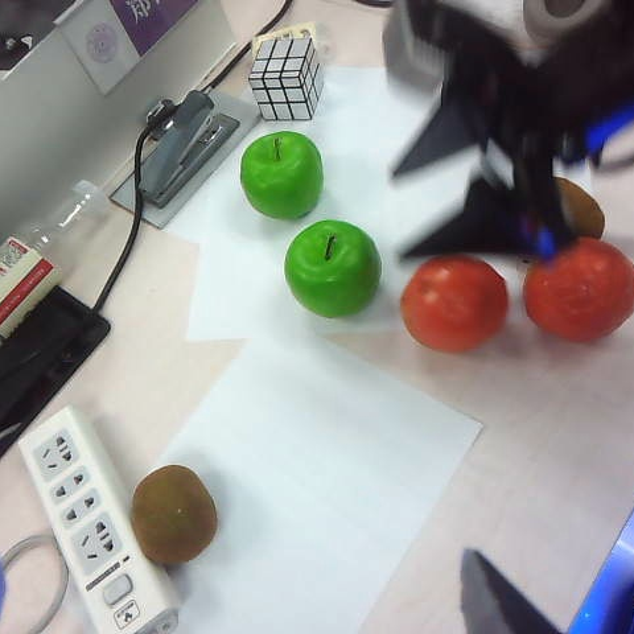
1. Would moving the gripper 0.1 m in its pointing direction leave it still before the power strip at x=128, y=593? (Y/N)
Y
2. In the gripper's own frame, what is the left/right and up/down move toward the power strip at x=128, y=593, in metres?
You'd move 0.105 m left and 0.303 m down.
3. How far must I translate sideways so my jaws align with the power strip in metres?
Estimate: 0.105 m left.
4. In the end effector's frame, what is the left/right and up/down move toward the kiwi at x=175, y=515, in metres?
You'd move 0.072 m left and 0.254 m down.
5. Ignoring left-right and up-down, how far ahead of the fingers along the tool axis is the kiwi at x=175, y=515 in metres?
Around 0.245 m to go.
